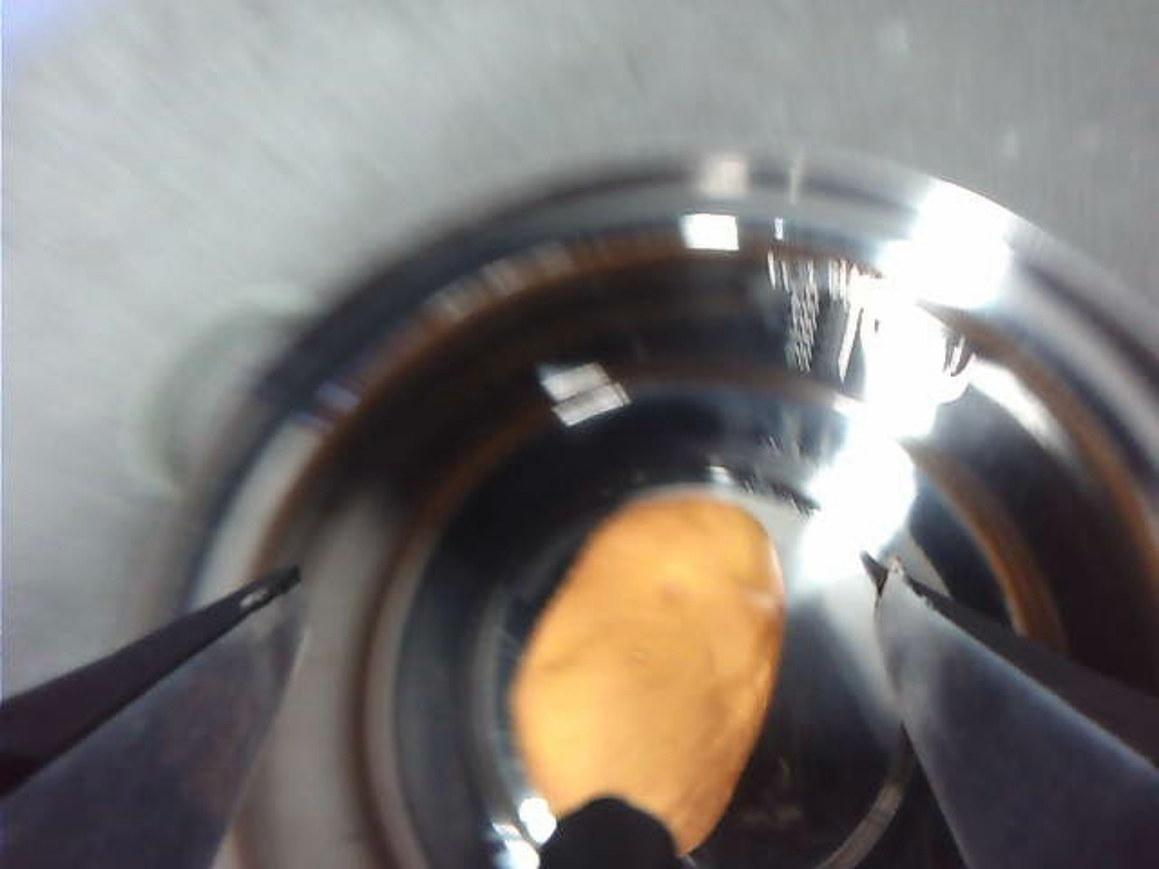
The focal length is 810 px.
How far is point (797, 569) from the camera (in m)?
0.24
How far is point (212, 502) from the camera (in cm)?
19.6
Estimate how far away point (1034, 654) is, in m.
0.10
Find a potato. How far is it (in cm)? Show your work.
Pixel: (645, 678)
Endpoints: (536, 626), (768, 697)
Span in pixels = √((768 − 536)² + (697 − 626)²) = 243 px
Real span ≈ 5.6 cm
Depth = focal length × real span / span in pixels = 810 × 5.6 / 243 = 18.7 cm
